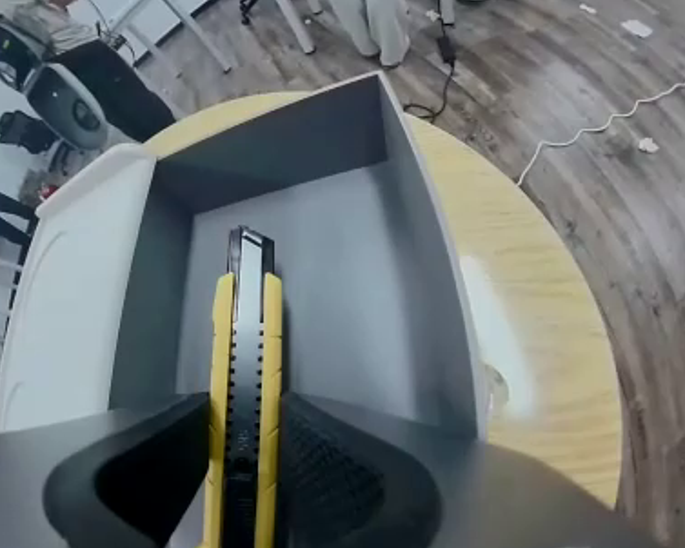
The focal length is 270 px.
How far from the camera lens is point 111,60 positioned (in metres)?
0.659

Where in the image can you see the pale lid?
[62, 296]

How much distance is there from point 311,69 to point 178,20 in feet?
7.920

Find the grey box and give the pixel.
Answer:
(400,258)

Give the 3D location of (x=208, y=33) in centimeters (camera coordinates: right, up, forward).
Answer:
(-98.8, 210.5, 167.3)

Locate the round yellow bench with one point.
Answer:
(546, 331)

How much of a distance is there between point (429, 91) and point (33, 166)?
4.152 m

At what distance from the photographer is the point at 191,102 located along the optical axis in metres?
1.386

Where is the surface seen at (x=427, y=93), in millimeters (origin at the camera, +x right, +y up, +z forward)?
(352, 648, 936)

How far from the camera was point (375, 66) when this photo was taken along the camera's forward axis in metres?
1.040

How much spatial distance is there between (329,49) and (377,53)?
0.266m

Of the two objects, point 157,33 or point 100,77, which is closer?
point 100,77

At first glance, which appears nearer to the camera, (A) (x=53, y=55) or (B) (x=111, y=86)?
(A) (x=53, y=55)

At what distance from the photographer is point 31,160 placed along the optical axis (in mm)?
1760

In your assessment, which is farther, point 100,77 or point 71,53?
point 100,77

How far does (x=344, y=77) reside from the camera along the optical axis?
1.063 m

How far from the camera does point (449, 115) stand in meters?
0.889

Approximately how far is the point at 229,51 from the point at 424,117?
4.926 ft

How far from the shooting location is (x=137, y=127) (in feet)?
2.942

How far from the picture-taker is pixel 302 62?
1.175m
